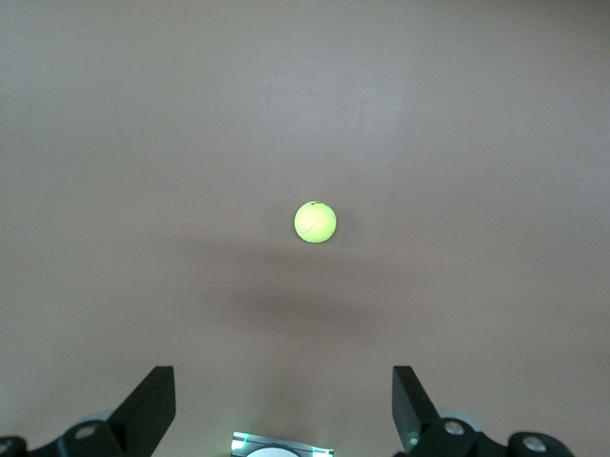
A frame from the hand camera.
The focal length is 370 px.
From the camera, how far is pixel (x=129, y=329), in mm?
Roughly 664mm from the viewpoint.
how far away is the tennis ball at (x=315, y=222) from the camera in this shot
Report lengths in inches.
Close to 22.7in.
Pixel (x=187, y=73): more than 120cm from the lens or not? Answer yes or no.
No.
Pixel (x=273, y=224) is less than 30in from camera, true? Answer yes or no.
Yes.
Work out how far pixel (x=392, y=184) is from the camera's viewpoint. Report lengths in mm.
About 601mm from the camera.
